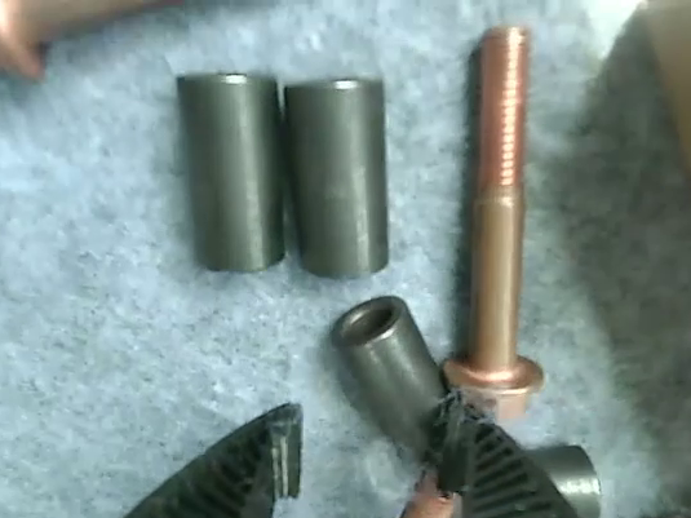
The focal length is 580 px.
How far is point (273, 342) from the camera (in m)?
0.133
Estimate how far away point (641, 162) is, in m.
0.115
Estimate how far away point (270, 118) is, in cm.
10.2
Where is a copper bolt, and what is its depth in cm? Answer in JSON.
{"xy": [491, 371], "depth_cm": 12.1}
